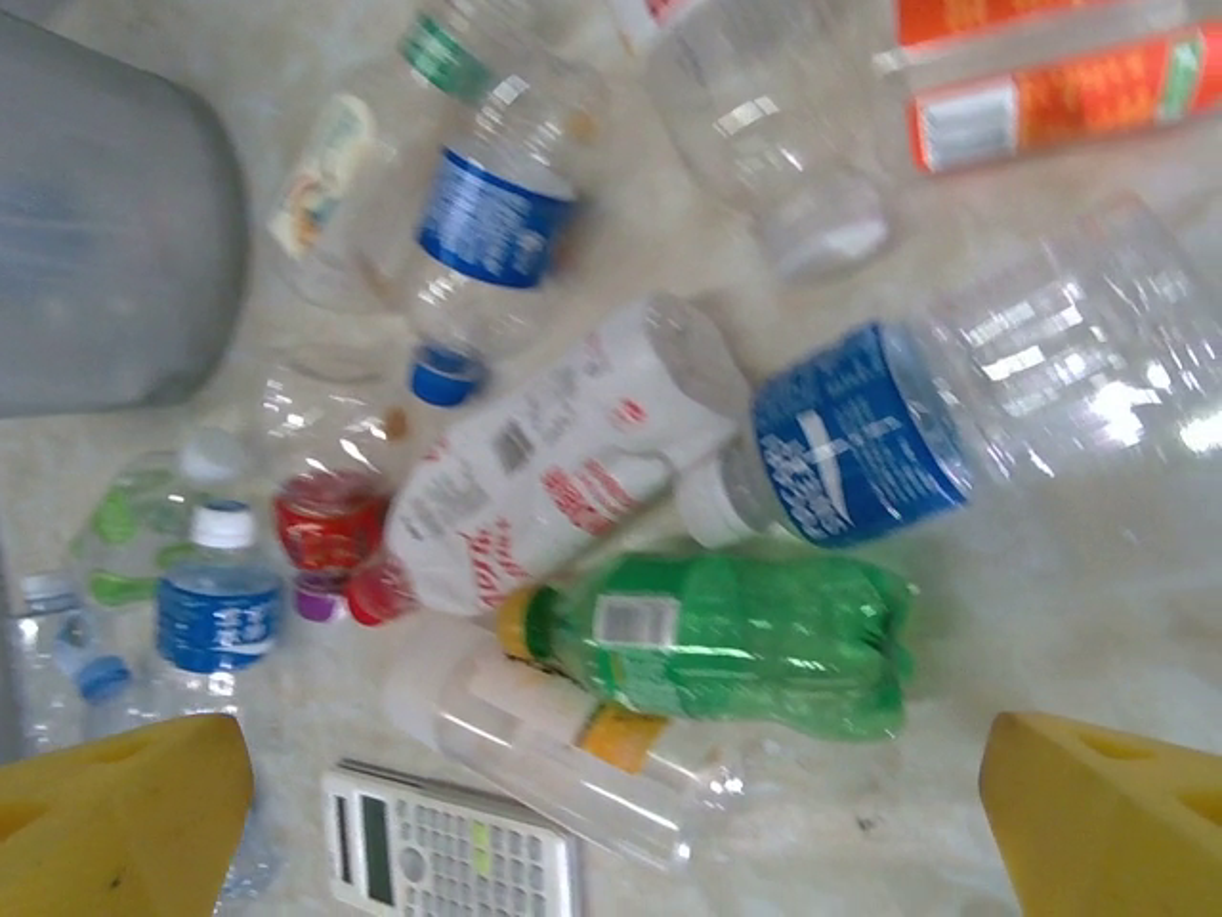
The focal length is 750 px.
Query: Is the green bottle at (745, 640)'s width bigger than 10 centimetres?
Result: no
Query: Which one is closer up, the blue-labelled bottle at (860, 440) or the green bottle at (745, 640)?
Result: the blue-labelled bottle
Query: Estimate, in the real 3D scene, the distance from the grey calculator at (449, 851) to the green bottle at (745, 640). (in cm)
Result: about 22.9 centimetres
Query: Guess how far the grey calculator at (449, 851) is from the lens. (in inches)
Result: about 14.9 inches
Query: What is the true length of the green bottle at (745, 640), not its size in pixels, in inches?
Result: about 5.8 inches
